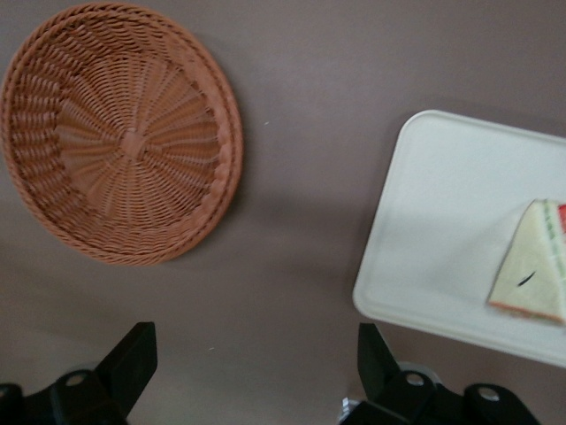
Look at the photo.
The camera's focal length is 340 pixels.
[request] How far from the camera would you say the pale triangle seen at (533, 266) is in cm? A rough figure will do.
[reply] 41 cm
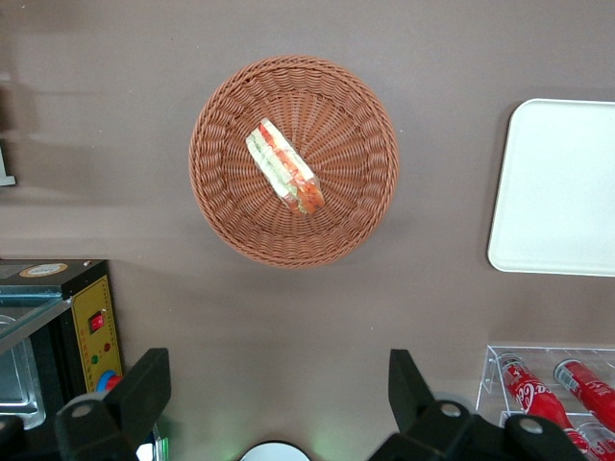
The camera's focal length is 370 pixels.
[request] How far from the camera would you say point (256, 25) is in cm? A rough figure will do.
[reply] 53 cm
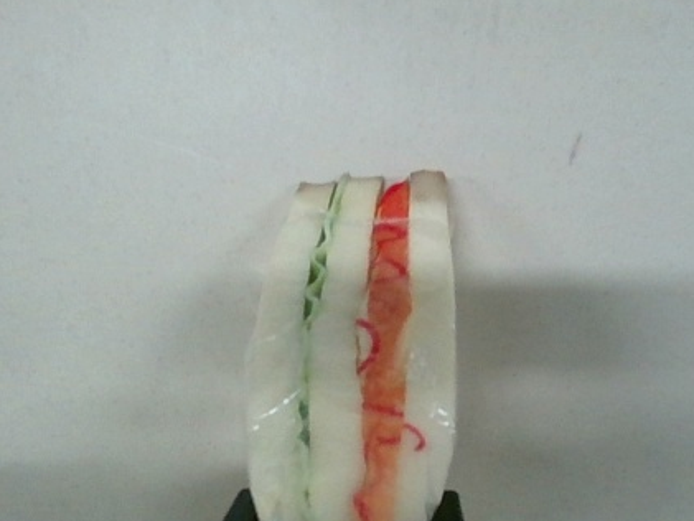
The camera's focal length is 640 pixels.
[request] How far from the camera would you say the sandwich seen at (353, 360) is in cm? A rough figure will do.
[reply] 14 cm
